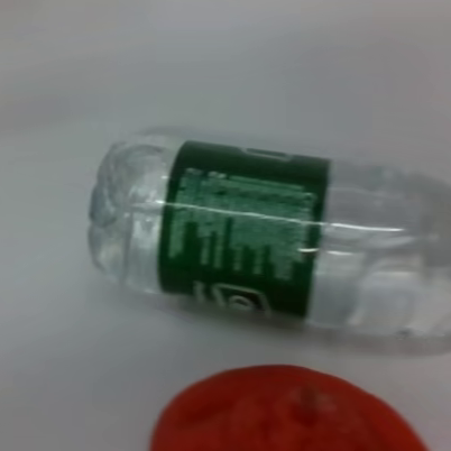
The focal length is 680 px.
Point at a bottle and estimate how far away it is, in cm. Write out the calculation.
Location: (342, 245)
Opposite edges: (294, 317), (319, 158)
Apparent span = √((319 − 294)² + (317 − 158)²) = 161 px
Actual span ≈ 5.5 cm
Distance from the camera = focal length × actual span ÷ apparent span = 680 × 5.5 ÷ 161 = 23.2 cm
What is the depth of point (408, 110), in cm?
30.3
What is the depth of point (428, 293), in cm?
22.2
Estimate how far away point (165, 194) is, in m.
0.235
